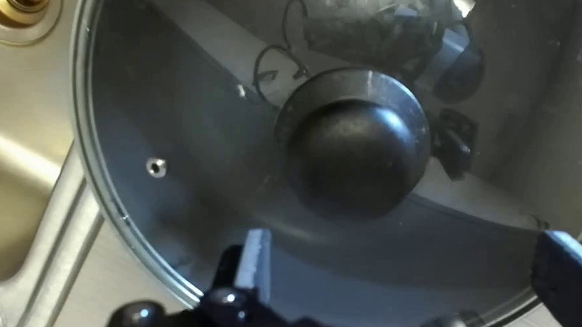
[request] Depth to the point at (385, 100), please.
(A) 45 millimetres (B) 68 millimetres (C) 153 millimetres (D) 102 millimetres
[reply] (C)
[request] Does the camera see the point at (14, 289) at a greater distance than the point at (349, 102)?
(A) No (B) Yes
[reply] (B)
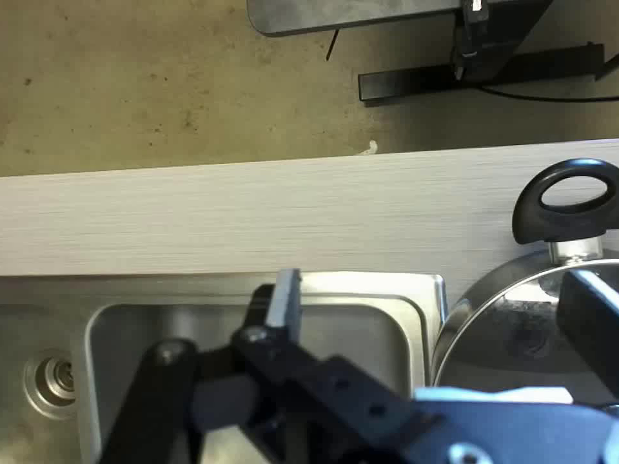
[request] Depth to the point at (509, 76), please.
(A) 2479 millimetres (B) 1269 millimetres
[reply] (B)
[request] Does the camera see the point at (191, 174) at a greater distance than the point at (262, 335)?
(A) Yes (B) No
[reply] (A)
